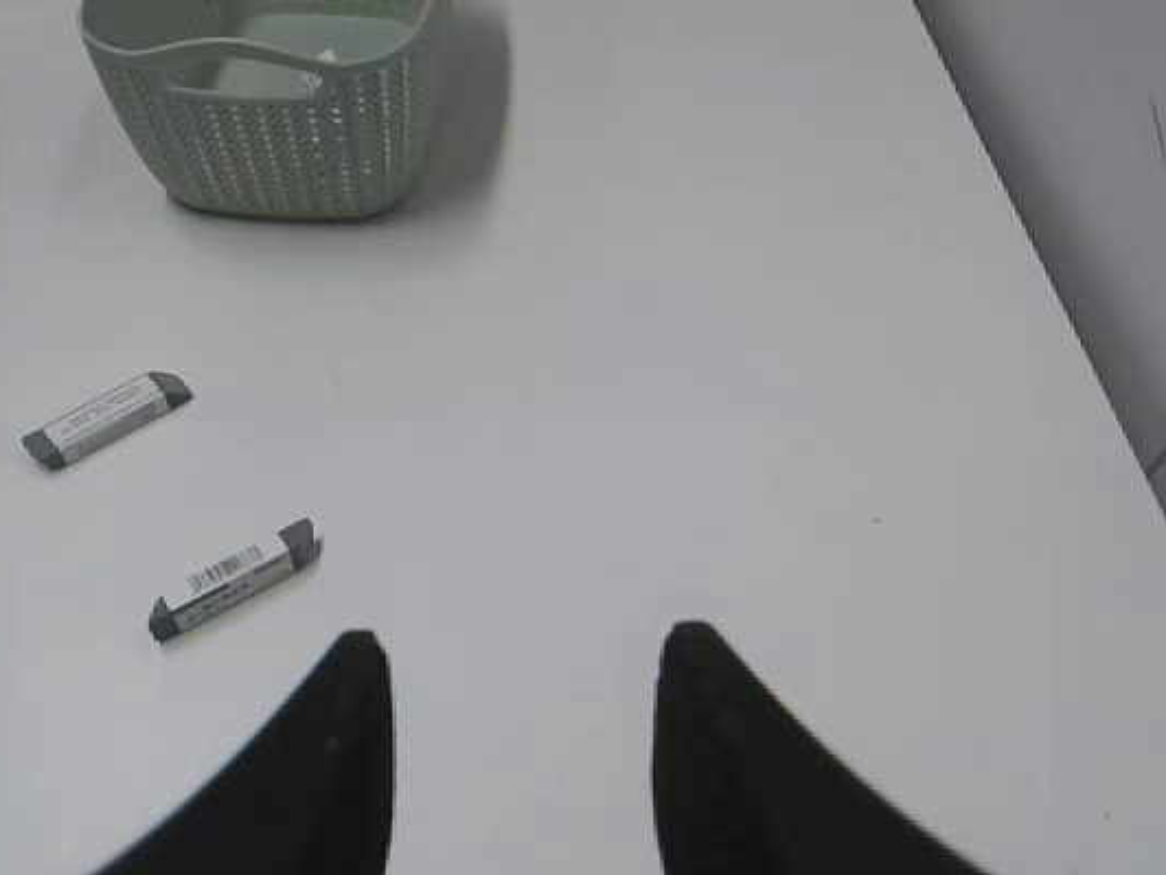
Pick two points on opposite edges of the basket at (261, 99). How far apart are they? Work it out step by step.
Physical size ≈ 13.8 cm
Edges: (115, 110), (439, 110)
Size in the image = 439 − 115 = 324 px
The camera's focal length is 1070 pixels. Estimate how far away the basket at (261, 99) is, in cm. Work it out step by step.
Distance from the camera = focal length × physical size / size in the image = 1070 × 13.8 / 324 = 45.6 cm
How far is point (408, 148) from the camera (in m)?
0.486
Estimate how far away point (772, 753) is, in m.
0.090
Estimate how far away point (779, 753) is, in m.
0.090
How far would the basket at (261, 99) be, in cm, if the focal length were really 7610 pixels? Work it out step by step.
Distance from the camera = focal length × physical size / size in the image = 7610 × 13.8 / 324 = 324.1 cm
